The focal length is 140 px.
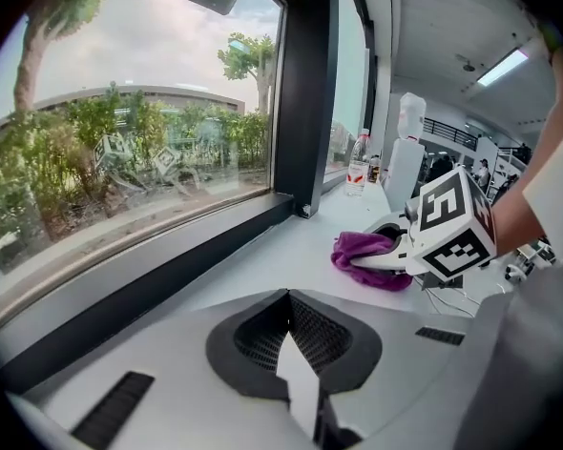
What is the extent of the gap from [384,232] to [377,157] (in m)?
1.15

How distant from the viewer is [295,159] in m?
0.32

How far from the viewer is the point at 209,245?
0.614 ft

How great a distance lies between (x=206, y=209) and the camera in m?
0.25

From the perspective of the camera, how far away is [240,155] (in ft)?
0.95

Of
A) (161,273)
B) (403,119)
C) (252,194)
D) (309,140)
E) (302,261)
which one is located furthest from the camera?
(403,119)

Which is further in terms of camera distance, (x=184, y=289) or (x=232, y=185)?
(x=232, y=185)

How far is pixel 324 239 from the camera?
0.975ft

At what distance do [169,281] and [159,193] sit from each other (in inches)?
5.29

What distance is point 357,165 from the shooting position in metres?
0.55

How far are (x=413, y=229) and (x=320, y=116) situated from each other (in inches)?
10.76

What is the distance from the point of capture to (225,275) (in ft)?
0.64

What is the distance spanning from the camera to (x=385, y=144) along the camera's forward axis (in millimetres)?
1940

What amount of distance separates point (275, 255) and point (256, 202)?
0.431 feet

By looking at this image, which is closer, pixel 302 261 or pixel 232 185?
pixel 302 261

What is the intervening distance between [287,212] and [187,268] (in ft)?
0.82

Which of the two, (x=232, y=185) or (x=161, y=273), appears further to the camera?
(x=232, y=185)

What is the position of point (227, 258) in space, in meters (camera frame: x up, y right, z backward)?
(-0.054, -0.086, -0.221)

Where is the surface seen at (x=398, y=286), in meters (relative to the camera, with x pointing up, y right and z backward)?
(-0.098, 0.182, -0.179)

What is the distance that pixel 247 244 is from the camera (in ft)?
0.84

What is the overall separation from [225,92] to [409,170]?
5.332 feet

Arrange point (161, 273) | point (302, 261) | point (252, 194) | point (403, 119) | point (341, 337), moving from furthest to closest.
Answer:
point (403, 119) → point (252, 194) → point (302, 261) → point (161, 273) → point (341, 337)

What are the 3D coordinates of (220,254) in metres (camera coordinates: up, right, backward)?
(-0.045, -0.092, -0.210)
